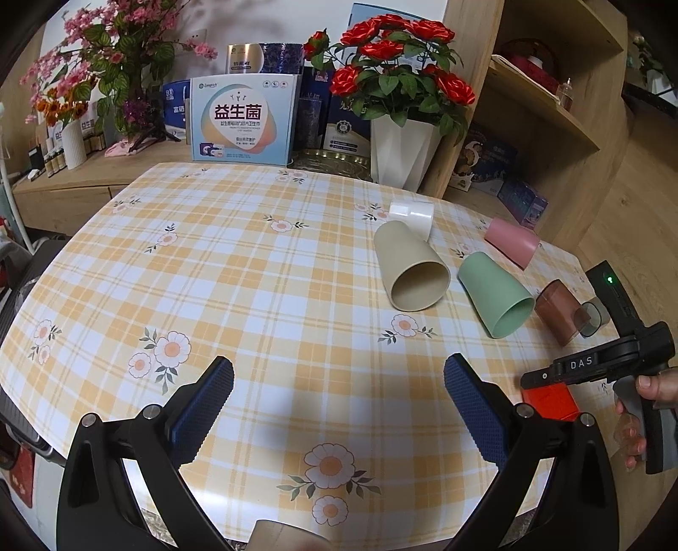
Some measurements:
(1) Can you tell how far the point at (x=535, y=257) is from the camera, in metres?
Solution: 0.476 metres.
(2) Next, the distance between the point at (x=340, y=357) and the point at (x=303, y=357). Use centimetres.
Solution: 3.5 centimetres.
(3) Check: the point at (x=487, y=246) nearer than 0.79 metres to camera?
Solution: Yes.
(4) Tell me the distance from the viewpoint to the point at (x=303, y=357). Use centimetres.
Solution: 22.9 centimetres.
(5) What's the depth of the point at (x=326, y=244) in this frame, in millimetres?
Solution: 351 millimetres.
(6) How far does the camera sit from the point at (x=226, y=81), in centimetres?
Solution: 43.1 centimetres.
